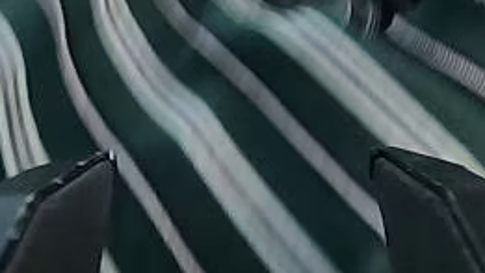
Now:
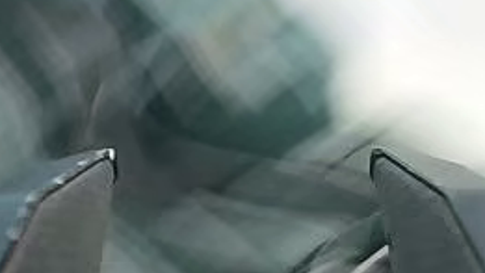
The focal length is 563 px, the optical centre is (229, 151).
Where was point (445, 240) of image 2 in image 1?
on the gripper
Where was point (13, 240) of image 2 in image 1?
on the gripper
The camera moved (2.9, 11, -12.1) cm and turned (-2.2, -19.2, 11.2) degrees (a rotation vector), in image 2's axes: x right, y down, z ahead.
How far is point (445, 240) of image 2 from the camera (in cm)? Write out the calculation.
Same point in image 1: it moves with the camera, so can't triangulate
Depth ≈ 7.0 cm
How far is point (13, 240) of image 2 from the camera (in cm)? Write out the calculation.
Same point in image 1: it moves with the camera, so can't triangulate
Depth ≈ 6.6 cm
